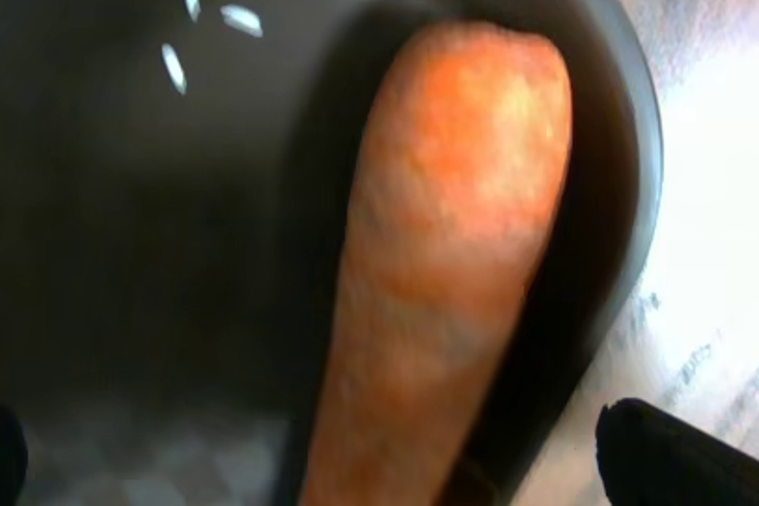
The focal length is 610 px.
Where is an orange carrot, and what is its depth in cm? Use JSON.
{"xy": [446, 256], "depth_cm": 8.0}
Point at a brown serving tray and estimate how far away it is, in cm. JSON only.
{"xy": [621, 163], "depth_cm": 9.9}
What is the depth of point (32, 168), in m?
0.119
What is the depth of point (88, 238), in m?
0.121
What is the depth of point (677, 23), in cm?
9.3
